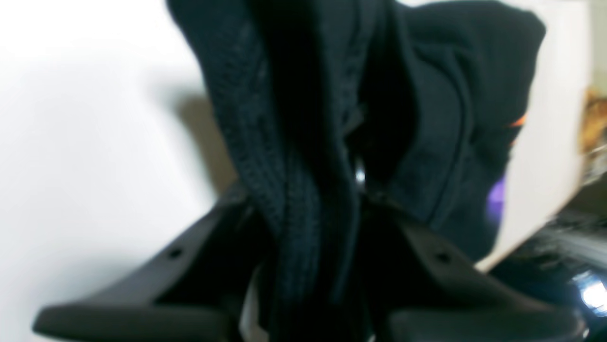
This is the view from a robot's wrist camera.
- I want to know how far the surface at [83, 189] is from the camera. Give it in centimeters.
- 8.2 centimeters
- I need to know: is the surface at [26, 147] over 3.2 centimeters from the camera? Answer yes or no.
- Yes
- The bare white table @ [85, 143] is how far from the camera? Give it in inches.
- 3.1 inches
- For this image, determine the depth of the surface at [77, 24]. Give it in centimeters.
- 7.4 centimeters
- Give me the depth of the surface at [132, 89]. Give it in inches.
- 3.3 inches
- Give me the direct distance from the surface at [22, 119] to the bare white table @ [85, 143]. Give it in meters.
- 0.015 meters
